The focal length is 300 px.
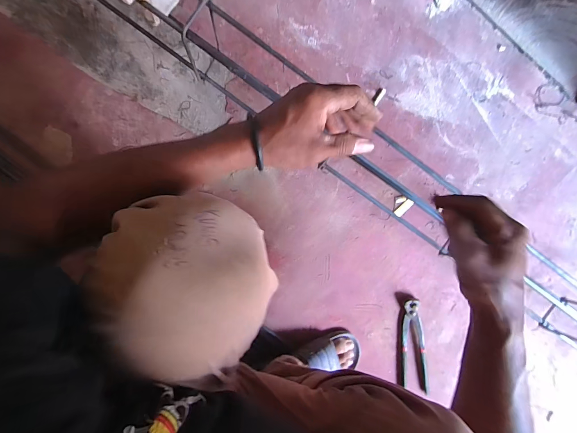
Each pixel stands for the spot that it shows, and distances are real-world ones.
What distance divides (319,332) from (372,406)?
0.373 metres

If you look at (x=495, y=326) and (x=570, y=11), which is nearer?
(x=495, y=326)

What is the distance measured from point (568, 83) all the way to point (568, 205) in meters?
0.246

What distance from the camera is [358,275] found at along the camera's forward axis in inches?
25.87

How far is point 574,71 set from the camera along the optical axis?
566 millimetres

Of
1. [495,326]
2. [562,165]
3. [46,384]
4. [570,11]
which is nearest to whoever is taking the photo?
[46,384]

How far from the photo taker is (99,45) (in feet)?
1.874

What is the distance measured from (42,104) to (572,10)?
3.146ft

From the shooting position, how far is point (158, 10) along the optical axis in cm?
39.3

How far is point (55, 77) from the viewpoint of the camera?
574 mm

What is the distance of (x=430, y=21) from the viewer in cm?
56.7

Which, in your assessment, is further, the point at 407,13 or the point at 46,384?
the point at 407,13

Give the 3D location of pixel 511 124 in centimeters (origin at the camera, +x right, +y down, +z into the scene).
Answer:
(44.6, -18.5, 59.8)

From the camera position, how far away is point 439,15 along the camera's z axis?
565 mm

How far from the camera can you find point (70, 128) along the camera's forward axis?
23.41 inches

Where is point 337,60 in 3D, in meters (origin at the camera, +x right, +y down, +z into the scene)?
(0.096, -0.302, 0.578)

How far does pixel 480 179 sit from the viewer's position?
24.25 inches

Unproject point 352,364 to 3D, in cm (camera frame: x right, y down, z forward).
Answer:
(13.7, 31.9, 64.4)

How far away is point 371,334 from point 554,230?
1.474ft

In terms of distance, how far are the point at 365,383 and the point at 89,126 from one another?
65.5cm

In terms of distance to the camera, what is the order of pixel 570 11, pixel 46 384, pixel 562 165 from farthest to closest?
1. pixel 562 165
2. pixel 570 11
3. pixel 46 384
